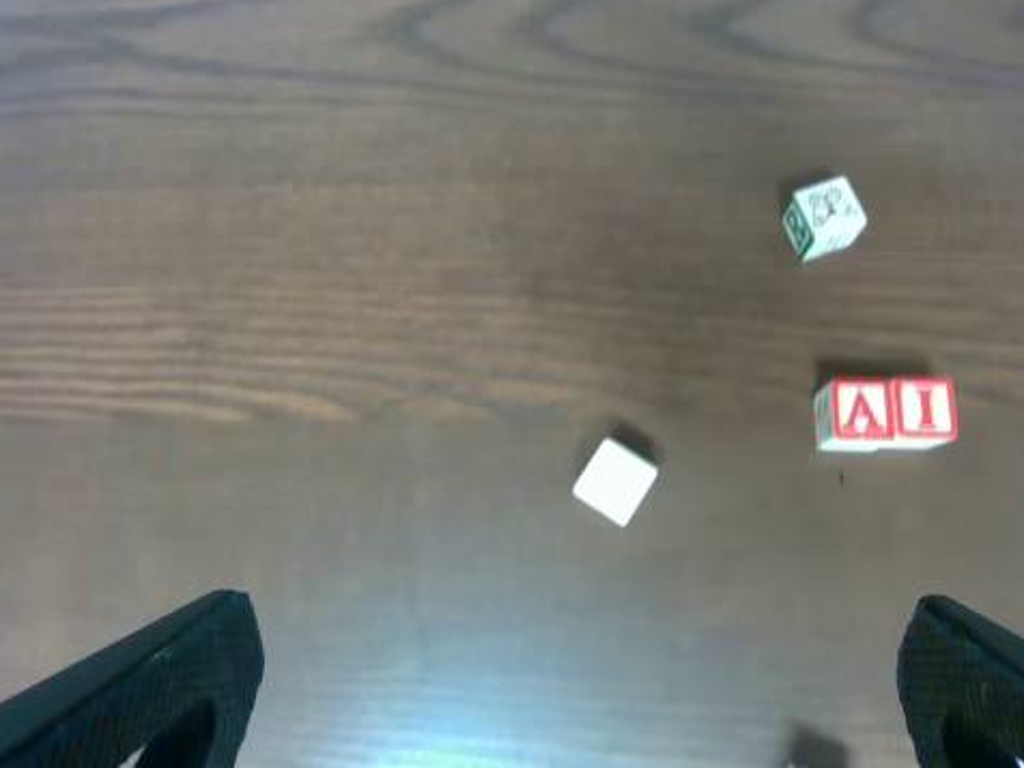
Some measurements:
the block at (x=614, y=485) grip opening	3.1 cm
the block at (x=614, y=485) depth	33.5 cm
